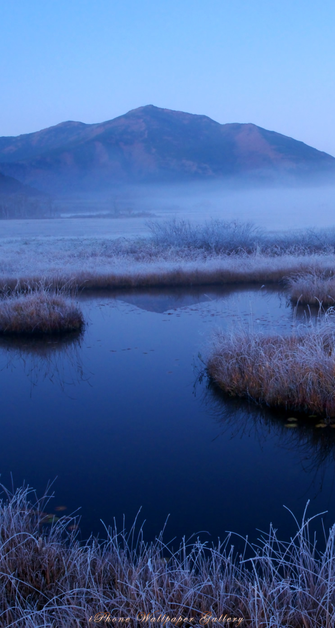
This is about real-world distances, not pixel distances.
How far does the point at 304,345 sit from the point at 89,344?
4640mm

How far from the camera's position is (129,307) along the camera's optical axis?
1307cm

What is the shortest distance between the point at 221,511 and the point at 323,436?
1.89m

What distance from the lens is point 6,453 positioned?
5297mm

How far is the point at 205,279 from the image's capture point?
15672mm

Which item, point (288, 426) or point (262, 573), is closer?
point (262, 573)

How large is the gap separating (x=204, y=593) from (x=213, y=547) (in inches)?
26.4

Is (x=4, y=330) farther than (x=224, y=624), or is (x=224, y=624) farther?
(x=4, y=330)

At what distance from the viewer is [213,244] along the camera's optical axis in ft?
72.2

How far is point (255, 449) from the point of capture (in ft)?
17.6

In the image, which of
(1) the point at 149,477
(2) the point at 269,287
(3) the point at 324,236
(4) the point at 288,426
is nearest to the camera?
(1) the point at 149,477

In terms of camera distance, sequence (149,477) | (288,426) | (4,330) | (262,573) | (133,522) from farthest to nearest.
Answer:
(4,330), (288,426), (149,477), (133,522), (262,573)

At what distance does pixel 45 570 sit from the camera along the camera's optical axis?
2914 mm

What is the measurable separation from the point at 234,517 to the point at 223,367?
125 inches

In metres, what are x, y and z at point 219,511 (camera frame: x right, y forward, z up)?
(0.44, 4.08, -1.68)

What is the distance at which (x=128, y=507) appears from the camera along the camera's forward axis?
4156 mm

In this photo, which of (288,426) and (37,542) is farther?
(288,426)

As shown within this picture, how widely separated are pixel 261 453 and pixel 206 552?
186 cm

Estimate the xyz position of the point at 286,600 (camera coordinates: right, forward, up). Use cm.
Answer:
(63, 256, -152)

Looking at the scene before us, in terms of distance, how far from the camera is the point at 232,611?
2555mm

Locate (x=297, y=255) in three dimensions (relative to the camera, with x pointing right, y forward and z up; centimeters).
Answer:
(597, 2194, 269)

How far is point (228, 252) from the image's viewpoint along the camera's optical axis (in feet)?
71.6

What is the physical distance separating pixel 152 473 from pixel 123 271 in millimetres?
11844
